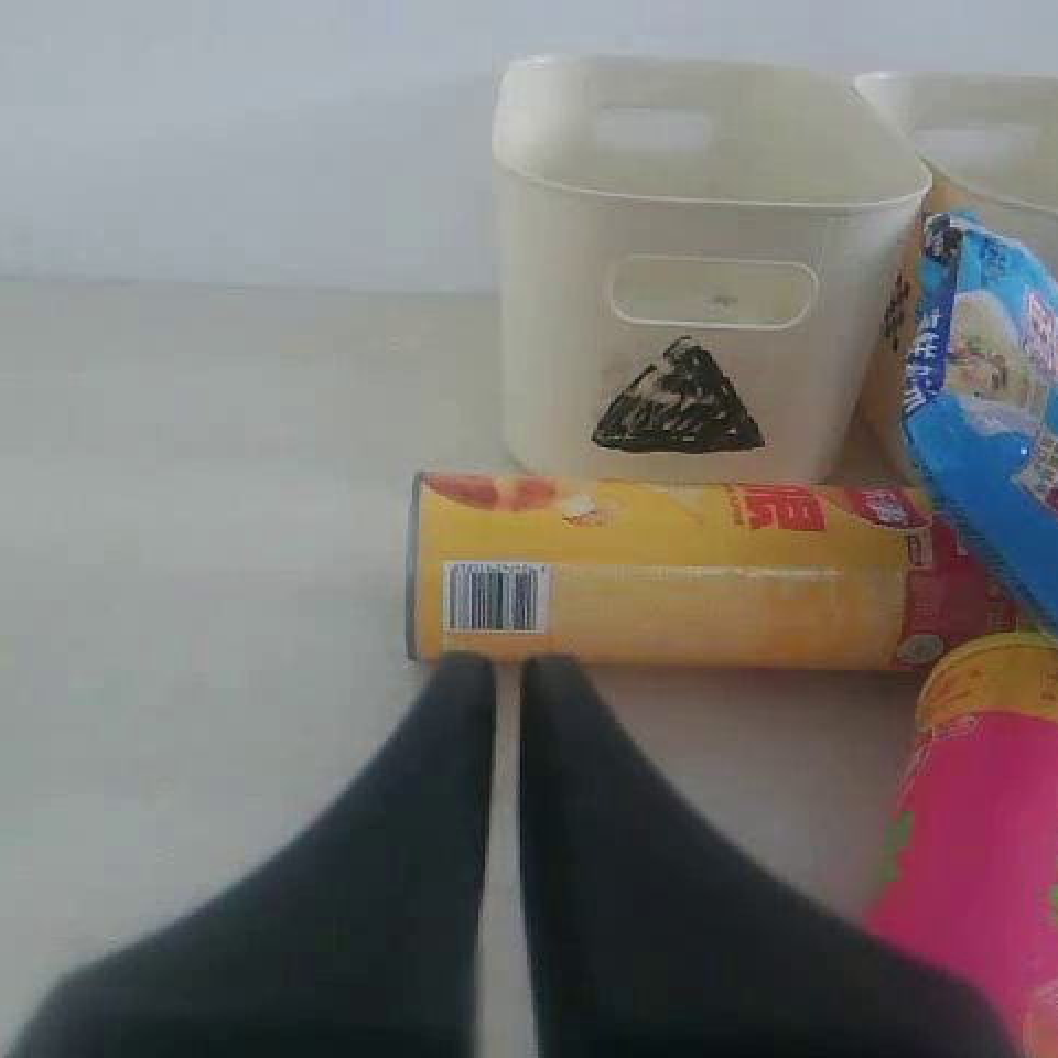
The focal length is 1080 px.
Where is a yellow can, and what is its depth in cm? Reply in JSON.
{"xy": [684, 580], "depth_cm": 33.8}
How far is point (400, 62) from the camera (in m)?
0.600
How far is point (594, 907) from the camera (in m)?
0.065
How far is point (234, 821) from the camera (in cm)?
32.8
